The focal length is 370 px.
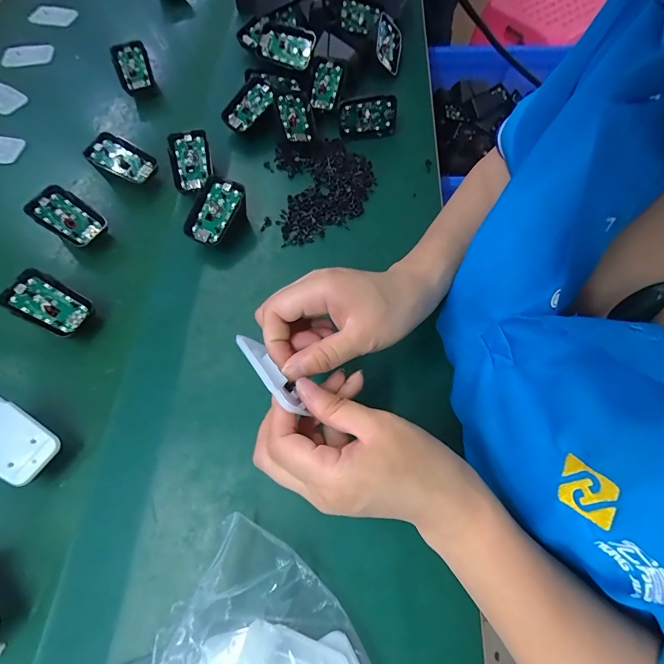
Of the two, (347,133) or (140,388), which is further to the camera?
(347,133)

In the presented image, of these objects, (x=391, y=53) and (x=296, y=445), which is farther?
(x=391, y=53)

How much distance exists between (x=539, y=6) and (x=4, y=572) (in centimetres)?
160.6

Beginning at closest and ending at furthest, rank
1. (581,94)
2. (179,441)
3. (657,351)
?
(657,351), (581,94), (179,441)

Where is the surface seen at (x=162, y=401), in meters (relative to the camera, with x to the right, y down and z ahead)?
(-0.145, 0.060, 0.315)

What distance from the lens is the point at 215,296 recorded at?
37.5cm

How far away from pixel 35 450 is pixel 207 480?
0.132m

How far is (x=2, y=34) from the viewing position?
54.7 cm

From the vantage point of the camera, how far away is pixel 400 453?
191mm

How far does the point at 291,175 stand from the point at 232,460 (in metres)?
0.319

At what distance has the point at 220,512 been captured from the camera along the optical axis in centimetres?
27.9

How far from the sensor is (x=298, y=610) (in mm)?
236

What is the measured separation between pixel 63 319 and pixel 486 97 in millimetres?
836

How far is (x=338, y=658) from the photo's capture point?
8.98 inches

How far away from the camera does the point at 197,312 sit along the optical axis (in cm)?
36.7

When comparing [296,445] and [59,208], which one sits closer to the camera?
[296,445]

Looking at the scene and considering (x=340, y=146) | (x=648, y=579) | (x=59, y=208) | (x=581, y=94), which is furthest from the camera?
(x=340, y=146)

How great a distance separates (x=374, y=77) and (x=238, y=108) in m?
0.193

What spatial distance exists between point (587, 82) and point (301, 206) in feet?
0.891

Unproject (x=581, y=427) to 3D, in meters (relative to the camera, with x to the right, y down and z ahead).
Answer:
(0.108, 0.041, 0.157)

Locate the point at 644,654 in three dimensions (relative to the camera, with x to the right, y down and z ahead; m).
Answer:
(0.156, 0.162, 0.177)

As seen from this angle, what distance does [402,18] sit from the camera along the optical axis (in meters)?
0.561

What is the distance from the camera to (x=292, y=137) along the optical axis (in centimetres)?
42.7
